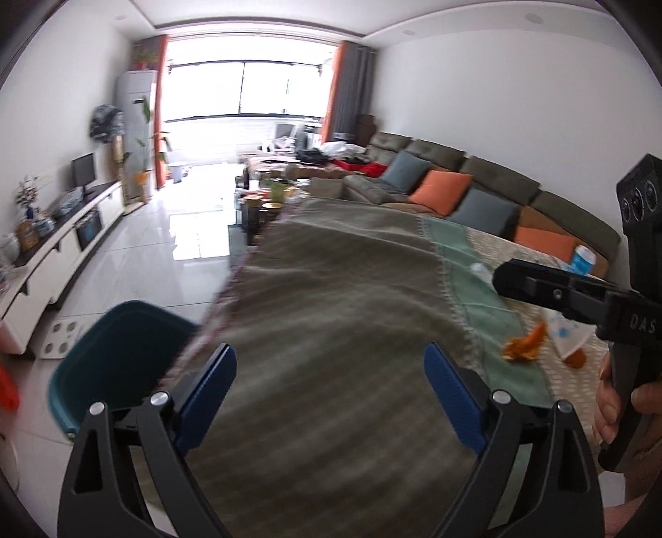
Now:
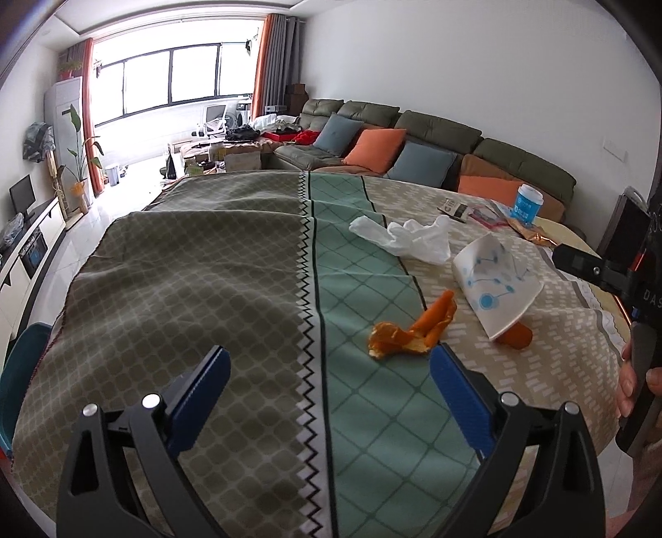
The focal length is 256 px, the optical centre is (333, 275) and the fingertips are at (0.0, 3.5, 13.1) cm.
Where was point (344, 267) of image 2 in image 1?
[475, 300]
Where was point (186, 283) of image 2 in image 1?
[375, 294]
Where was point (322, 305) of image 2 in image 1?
[472, 324]
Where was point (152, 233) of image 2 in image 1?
[318, 245]
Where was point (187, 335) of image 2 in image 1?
[393, 336]
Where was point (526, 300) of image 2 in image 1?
[584, 333]
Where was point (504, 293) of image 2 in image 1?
[572, 328]
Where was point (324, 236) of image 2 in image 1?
[456, 274]
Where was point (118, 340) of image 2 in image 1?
[328, 335]
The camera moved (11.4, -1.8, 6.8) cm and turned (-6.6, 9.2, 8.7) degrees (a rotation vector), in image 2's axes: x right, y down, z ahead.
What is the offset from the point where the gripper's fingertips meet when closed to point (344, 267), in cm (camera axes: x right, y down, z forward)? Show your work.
Match in image 1: (475, 300)
Lens distortion: too large to triangulate
Estimated depth ≈ 22.8 cm
Right of the camera = (x - centre x) · depth / focal length = (344 - 333) · 22.8 / 256 = 1.0 cm
Down from the camera = (y - centre y) · depth / focal length = (267 - 275) · 22.8 / 256 = -0.7 cm
From the fingertips = (right, down, depth) - fingertips = (1.0, -0.7, 22.8) - (0.0, 3.5, 13.1) = (1.0, -4.2, 9.7) cm
Between the fingers? no
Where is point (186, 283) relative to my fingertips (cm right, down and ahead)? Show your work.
Match in image 1: (375, 294)
Lens distortion: too large to triangulate
Estimated depth ≈ 17.1 cm
Right of the camera ≈ -11.1 cm
Down from the camera ≈ 0.6 cm
From the fingertips = (right, down, depth) - fingertips = (-11.1, 0.6, 17.1) - (0.0, 3.5, 13.1) = (-11.1, -2.9, 4.0) cm
Between the fingers? no
